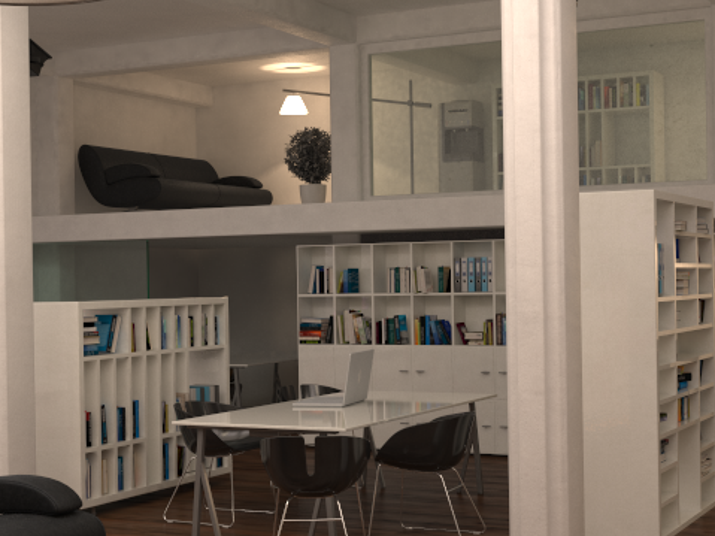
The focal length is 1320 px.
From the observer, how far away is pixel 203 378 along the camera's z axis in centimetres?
1367

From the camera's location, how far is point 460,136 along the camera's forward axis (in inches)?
630

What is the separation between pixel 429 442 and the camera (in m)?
10.1

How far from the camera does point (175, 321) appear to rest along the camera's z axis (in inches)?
506

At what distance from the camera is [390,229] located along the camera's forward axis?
15.3 metres

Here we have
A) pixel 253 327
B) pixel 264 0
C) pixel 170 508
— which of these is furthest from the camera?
pixel 253 327

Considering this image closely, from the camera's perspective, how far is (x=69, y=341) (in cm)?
1153

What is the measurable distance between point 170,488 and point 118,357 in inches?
74.6

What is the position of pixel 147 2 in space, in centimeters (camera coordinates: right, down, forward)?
(-245, -309, 1546)

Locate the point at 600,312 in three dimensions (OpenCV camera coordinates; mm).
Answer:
(1878, 346, 10190)

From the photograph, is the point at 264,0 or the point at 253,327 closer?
the point at 264,0

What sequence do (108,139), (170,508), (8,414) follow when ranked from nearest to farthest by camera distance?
1. (8,414)
2. (170,508)
3. (108,139)

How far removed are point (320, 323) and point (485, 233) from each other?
2321 mm

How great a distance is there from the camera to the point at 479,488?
12.6 metres

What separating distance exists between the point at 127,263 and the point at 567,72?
9860mm

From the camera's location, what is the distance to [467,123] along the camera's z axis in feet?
52.4

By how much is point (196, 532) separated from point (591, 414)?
10.7 ft

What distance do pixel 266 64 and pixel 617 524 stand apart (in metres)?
11.6

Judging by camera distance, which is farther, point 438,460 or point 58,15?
point 58,15

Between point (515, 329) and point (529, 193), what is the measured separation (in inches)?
35.5

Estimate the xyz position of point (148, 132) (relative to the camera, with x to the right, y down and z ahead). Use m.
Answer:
(-3.33, -2.16, 21.15)

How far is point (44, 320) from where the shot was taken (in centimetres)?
1166

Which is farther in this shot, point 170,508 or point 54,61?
point 54,61
